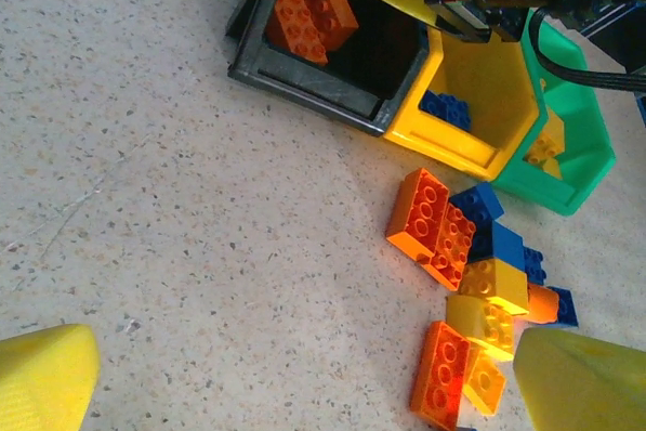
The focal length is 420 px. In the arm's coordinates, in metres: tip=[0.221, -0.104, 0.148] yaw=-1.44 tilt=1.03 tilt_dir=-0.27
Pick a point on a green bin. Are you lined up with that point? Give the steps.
Green bin: at (580, 151)
Going straight down, the gripper lands at: (149, 368)
Offset right in the picture: about 0.368 m
Offset up in the picture: about 0.206 m
Picture right, in the arm's axes = (cos(yaw), sin(yaw)) = (cos(-1.44), sin(-1.44)) = (0.130, -0.991)
Picture up, in the arm's axes = (-sin(yaw), cos(yaw)) = (0.991, 0.130)
Move = offset right * picture right + offset up * picture up = 0.368 * (0.130, -0.991) + 0.206 * (0.991, 0.130) = (0.252, -0.338) m
Target = tip + move = (0.221, -0.104) + (0.252, -0.338) = (0.473, -0.442) m
Length of the move = sqrt(0.252^2 + (-0.338)^2) = 0.422 m
Lined up (within 0.02 m)? 0.422 >= 0.02, so no
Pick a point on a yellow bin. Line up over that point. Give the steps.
Yellow bin: at (446, 157)
Going straight down, the gripper lands at: (149, 368)
Offset right in the picture: about 0.196 m
Offset up in the picture: about 0.158 m
Picture right, in the arm's axes = (cos(yaw), sin(yaw)) = (cos(-1.44), sin(-1.44)) = (0.130, -0.991)
Picture up, in the arm's axes = (-sin(yaw), cos(yaw)) = (0.991, 0.130)
Move = offset right * picture right + offset up * picture up = 0.196 * (0.130, -0.991) + 0.158 * (0.991, 0.130) = (0.182, -0.174) m
Target = tip + move = (0.221, -0.104) + (0.182, -0.174) = (0.403, -0.278) m
Length of the move = sqrt(0.182^2 + (-0.174)^2) = 0.252 m
Lined up already (within 0.02 m)? 0.252 >= 0.02, so no
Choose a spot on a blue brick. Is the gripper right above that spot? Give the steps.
Blue brick: at (446, 107)
Going straight down, the gripper lands at: (149, 368)
Offset right in the picture: about 0.211 m
Offset up in the picture: about 0.213 m
Picture right, in the arm's axes = (cos(yaw), sin(yaw)) = (cos(-1.44), sin(-1.44)) = (0.130, -0.991)
Picture up, in the arm's axes = (-sin(yaw), cos(yaw)) = (0.991, 0.130)
Move = offset right * picture right + offset up * picture up = 0.211 * (0.130, -0.991) + 0.213 * (0.991, 0.130) = (0.239, -0.181) m
Target = tip + move = (0.221, -0.104) + (0.239, -0.181) = (0.460, -0.285) m
Length of the move = sqrt(0.239^2 + (-0.181)^2) = 0.300 m
Lined up (within 0.02 m)? 0.300 >= 0.02, so no
